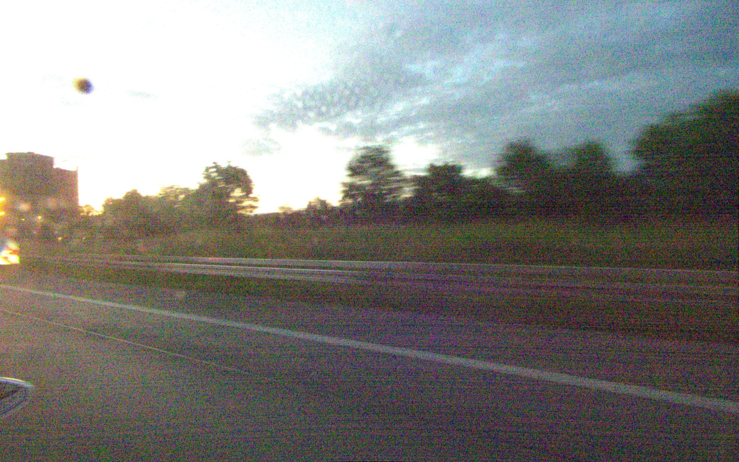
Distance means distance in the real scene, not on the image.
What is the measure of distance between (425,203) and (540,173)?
54.5 ft

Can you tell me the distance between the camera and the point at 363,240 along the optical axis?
1473cm

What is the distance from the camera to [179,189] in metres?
64.8

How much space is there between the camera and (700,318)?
597 centimetres

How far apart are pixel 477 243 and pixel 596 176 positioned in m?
30.7

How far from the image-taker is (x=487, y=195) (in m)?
43.2

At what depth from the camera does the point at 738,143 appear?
2652 cm

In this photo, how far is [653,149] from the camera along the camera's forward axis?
3415cm

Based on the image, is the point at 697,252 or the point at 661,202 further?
the point at 661,202

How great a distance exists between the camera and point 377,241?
15.5m

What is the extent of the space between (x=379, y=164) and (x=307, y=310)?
19653 millimetres

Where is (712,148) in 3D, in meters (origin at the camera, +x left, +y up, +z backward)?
(-25.01, 6.31, -27.57)

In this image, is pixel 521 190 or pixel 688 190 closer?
pixel 688 190

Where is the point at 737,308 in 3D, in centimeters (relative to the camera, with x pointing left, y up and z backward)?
(-543, -100, -558)

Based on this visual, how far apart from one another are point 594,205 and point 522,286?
31.2 meters

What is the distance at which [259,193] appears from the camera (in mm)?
52505

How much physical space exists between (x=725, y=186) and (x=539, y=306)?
3042 cm

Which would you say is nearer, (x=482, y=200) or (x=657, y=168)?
(x=657, y=168)

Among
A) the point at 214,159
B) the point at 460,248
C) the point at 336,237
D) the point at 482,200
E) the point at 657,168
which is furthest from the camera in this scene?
the point at 214,159

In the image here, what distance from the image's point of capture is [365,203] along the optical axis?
27.4 meters

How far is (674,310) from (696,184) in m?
28.8

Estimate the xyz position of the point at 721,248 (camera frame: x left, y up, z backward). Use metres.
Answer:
(-8.56, -0.24, -9.21)

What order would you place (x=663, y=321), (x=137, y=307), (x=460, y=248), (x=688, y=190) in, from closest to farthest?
(x=663, y=321) → (x=137, y=307) → (x=460, y=248) → (x=688, y=190)
